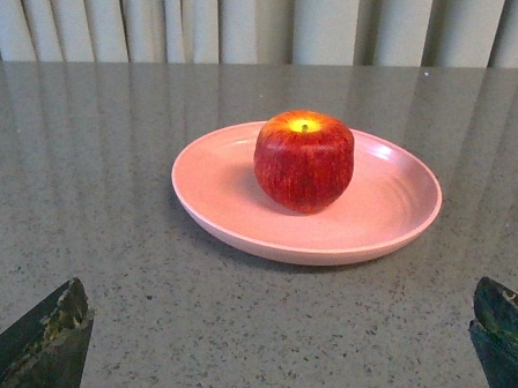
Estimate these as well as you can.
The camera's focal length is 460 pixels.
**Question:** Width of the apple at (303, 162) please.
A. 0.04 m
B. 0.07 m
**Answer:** B

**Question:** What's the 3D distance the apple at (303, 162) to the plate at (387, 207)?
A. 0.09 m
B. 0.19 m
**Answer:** A

